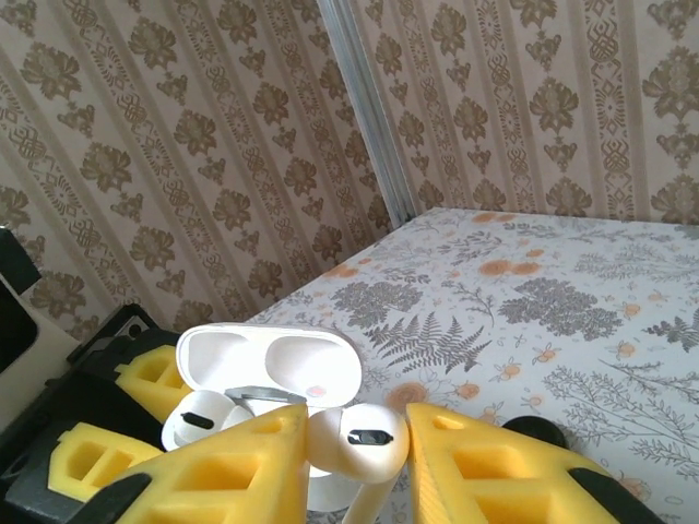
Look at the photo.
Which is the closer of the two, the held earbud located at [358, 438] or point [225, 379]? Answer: The held earbud located at [358, 438]
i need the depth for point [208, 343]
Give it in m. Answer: Approx. 0.130 metres
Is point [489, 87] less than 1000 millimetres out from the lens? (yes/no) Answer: Yes
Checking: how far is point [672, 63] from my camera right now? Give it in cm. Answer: Approx. 43.6 centimetres
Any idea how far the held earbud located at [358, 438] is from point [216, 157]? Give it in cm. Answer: Approx. 69.1 centimetres
